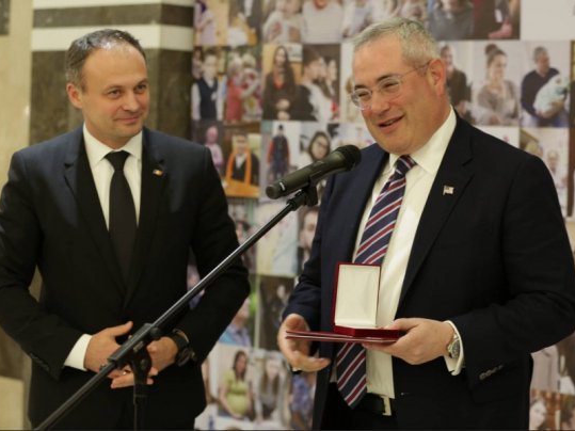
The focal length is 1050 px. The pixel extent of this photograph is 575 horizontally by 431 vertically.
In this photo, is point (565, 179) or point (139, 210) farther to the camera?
point (565, 179)

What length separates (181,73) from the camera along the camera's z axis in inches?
207

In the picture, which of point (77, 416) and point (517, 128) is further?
point (517, 128)

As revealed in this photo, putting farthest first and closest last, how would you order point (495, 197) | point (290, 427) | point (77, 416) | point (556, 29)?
1. point (290, 427)
2. point (556, 29)
3. point (77, 416)
4. point (495, 197)

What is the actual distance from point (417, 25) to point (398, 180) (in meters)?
0.46

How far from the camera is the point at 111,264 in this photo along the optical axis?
344 centimetres

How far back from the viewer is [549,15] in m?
4.30

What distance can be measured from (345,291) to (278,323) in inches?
88.6

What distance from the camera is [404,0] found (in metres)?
4.62

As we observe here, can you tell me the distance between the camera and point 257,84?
5.14 m

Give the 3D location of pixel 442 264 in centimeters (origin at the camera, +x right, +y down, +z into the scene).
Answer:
(43, 13, 293)

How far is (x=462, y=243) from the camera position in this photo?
292cm

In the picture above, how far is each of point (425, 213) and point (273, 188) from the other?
581mm

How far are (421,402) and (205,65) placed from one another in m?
2.79

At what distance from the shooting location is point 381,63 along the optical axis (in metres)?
2.99

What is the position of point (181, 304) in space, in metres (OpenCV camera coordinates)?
(-0.26, 0.22, 2.60)

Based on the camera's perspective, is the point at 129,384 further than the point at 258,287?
No

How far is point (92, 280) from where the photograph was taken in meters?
3.45

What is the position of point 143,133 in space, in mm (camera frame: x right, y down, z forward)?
(-496, -281, 3627)

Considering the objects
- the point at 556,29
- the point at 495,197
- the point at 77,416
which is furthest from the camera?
the point at 556,29

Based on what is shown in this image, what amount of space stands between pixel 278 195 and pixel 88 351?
1.04m

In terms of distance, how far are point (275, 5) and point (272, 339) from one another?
1.61 meters

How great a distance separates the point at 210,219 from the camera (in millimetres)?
3603
